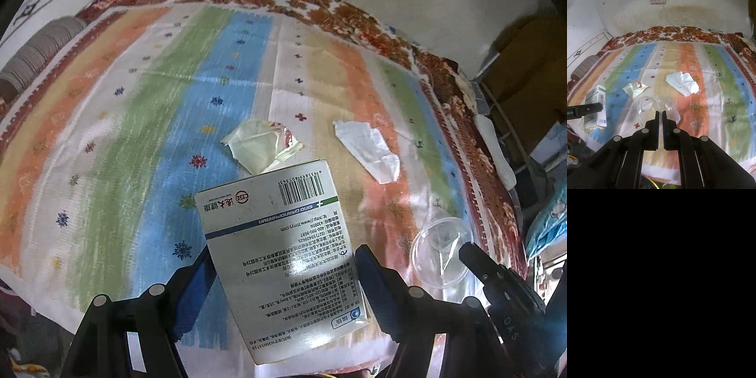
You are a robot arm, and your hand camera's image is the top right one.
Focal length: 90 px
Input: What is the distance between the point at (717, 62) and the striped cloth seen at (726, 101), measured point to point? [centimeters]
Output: Roughly 28.1 cm.
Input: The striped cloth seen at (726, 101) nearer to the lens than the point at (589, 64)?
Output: Yep.
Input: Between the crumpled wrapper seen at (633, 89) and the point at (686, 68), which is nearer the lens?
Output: The crumpled wrapper seen at (633, 89).
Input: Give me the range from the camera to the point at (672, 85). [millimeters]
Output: Roughly 363 mm.
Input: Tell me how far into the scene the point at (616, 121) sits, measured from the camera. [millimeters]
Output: Roughly 297 mm.
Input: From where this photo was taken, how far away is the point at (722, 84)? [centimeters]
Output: Roughly 33.6 cm.
